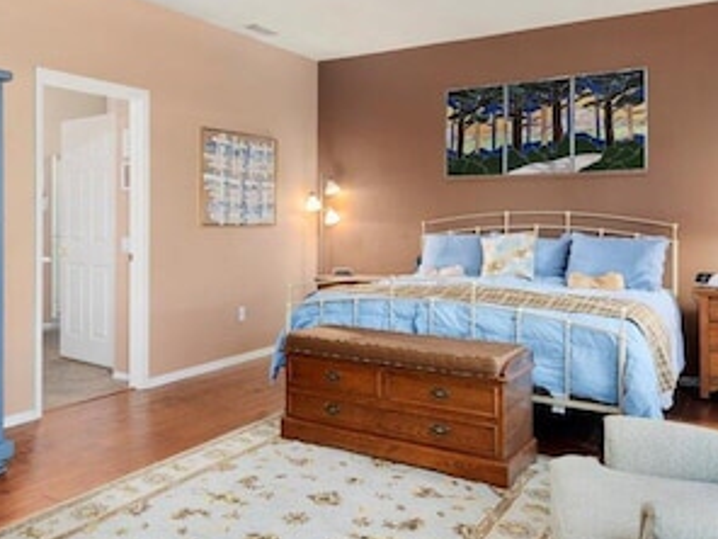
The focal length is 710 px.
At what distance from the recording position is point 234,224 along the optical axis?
601cm

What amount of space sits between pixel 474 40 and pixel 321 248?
2503 mm

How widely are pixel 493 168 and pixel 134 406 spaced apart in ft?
12.0

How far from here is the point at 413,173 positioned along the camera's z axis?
678 cm

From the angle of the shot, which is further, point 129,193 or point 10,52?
point 129,193

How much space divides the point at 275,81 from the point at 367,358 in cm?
362

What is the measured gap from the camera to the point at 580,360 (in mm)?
3973

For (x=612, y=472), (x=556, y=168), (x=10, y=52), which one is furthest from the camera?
(x=556, y=168)

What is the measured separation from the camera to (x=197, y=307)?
5679mm

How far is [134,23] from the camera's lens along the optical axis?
193 inches

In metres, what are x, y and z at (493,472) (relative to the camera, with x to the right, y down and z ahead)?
(0.61, 0.94, 3.51)

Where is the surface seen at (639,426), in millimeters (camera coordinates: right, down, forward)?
(916, 511, 2526)

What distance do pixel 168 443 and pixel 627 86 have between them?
4.40 metres

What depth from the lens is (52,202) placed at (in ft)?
23.0

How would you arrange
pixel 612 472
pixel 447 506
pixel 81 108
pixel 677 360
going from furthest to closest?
1. pixel 81 108
2. pixel 677 360
3. pixel 447 506
4. pixel 612 472

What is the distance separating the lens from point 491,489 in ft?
11.4

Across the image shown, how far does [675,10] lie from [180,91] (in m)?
3.86

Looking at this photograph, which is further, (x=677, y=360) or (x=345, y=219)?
(x=345, y=219)

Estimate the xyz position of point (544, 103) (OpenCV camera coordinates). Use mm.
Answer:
(1534, -1424, 6104)

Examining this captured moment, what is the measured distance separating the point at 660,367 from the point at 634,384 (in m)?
0.41

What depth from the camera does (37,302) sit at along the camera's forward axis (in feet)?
14.0

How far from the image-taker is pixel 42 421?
14.1 ft

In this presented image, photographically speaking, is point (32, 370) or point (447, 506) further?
point (32, 370)
